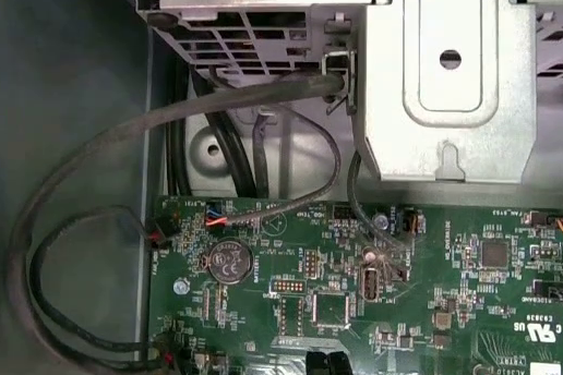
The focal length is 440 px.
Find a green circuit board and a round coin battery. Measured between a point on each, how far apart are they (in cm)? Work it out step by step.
Green circuit board: at (358, 300), depth ≈ 20.3 cm
Round coin battery: at (229, 261), depth ≈ 20.4 cm
Difference across the image ≈ 6.3 cm
Depth difference = 20.4 − 20.3 = 0.1 cm
Distance = √(difference across the image² + depth difference²) = √(6.3² + 0.1²) = 6.3 cm
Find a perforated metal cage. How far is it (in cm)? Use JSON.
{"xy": [248, 36], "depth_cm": 16.5}
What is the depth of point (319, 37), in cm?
15.9
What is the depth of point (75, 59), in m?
0.150
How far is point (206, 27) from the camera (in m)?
0.157
